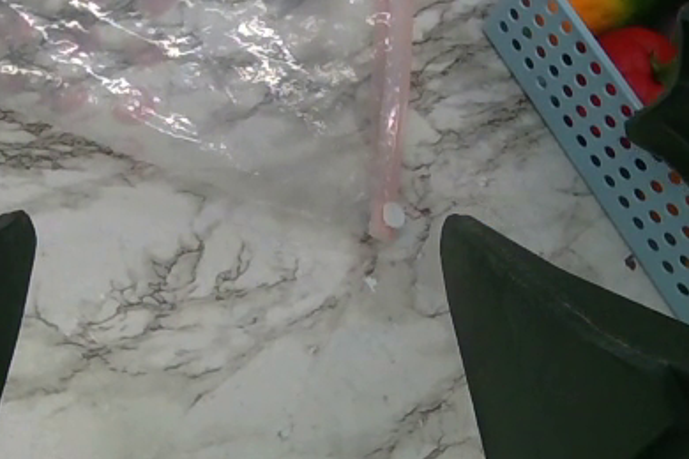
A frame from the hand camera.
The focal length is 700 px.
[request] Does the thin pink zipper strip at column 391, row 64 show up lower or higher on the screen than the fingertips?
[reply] higher
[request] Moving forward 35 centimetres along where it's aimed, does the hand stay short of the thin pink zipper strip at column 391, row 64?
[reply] no
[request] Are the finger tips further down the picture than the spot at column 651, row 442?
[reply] no
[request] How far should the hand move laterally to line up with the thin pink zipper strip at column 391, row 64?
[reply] 89 millimetres to the right
